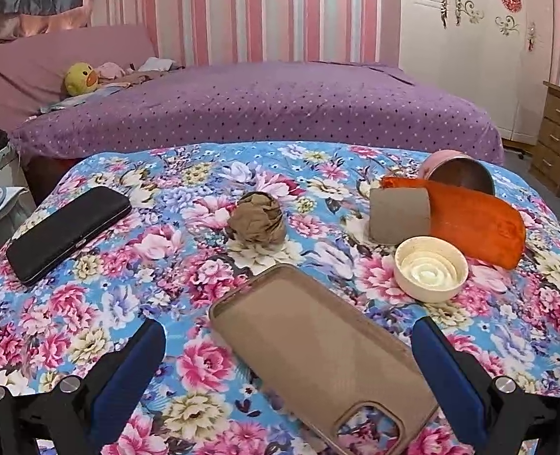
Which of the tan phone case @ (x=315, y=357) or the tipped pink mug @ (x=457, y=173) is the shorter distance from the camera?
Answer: tan phone case
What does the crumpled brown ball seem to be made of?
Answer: It seems to be made of crumpled paper.
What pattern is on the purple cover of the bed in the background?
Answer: It has a pattern of small dark dots.
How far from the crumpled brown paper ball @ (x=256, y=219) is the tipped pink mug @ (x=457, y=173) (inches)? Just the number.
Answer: 7.5
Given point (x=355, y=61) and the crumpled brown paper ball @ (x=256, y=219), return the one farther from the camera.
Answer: point (x=355, y=61)
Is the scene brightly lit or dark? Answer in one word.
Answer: Bright
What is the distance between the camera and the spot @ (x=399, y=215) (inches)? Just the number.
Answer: 9.6
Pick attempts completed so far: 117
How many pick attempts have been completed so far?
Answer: 117 pick attempts
